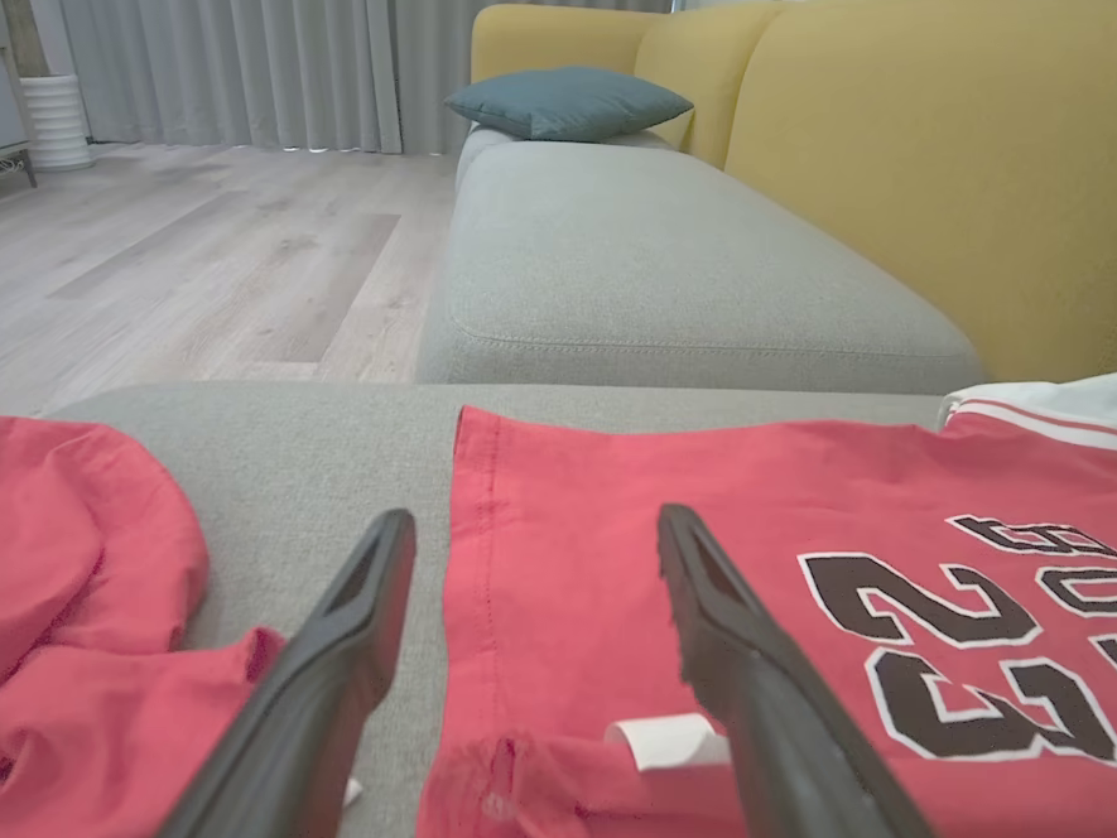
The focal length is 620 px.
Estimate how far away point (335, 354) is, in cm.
125.9
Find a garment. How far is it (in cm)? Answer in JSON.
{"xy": [1057, 611], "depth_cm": 22.8}
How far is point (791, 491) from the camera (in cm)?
27.4
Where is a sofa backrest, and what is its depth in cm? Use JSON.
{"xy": [1063, 147], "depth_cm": 55.9}
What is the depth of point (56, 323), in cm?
131.8
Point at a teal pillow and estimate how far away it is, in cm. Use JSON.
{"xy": [574, 102], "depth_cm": 146.8}
